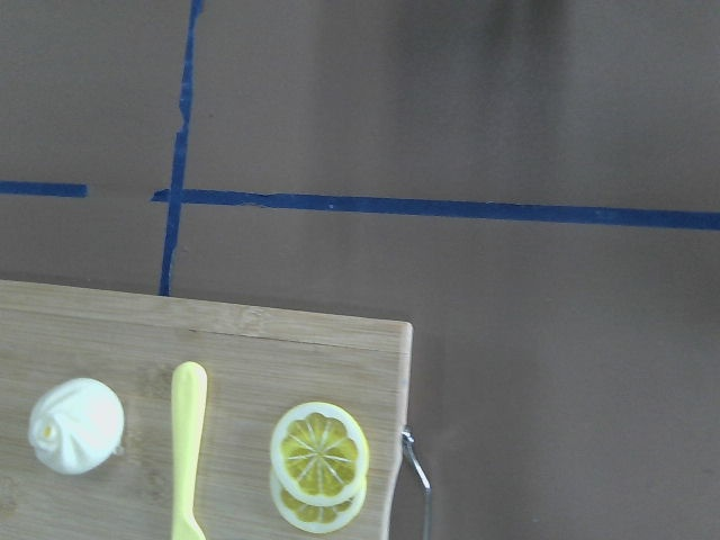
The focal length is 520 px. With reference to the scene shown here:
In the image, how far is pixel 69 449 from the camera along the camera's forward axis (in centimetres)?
31.0

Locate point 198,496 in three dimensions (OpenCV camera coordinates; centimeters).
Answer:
(-10.2, 14.3, 32.5)

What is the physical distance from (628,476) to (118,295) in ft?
1.094

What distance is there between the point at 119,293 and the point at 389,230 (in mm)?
186

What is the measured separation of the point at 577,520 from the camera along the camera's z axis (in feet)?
0.973

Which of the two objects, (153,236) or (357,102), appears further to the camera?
(153,236)

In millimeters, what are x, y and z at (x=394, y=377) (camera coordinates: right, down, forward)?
(20, 65, 309)

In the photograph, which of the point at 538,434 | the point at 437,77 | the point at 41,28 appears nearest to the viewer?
the point at 538,434

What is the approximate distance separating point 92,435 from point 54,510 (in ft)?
0.262

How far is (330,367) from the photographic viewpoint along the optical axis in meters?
0.316

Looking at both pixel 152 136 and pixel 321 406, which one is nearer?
pixel 321 406

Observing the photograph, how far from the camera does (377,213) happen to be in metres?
0.333

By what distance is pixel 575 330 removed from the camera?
0.304 metres

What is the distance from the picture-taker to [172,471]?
329 mm

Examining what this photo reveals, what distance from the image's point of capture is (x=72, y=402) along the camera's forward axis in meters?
0.317

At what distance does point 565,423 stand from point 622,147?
16.5 cm

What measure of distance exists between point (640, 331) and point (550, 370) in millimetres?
55

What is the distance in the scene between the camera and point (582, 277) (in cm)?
30.6

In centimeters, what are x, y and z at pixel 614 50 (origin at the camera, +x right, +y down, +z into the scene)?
(15.1, -13.1, 31.0)

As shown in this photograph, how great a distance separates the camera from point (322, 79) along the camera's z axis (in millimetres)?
347

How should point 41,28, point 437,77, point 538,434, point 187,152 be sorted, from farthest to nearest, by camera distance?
1. point 41,28
2. point 187,152
3. point 437,77
4. point 538,434

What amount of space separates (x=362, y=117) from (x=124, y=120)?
0.580 ft

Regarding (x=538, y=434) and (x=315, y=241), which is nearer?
(x=538, y=434)
